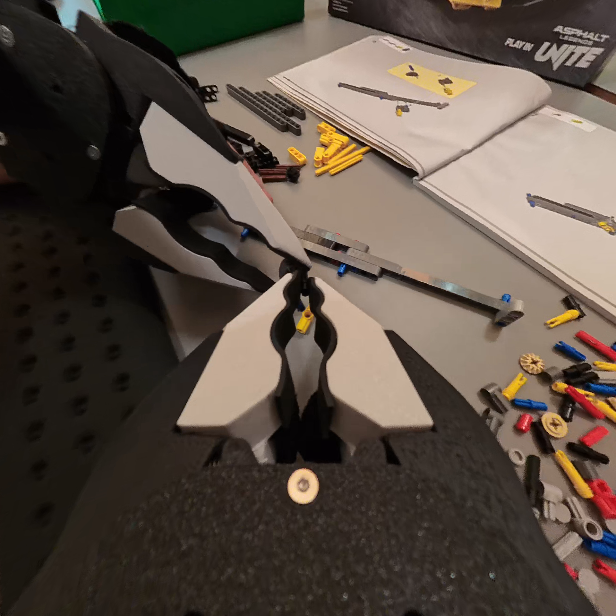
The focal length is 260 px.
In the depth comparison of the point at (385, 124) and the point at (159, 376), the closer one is the point at (159, 376).
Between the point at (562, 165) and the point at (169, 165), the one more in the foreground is the point at (169, 165).
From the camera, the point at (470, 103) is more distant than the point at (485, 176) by 0.041 meters.
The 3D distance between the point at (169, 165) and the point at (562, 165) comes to 0.323 meters.
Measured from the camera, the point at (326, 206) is 0.233 meters away.
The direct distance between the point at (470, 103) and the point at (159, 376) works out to 0.386 meters.
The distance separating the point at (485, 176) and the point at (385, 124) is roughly 0.115 meters.
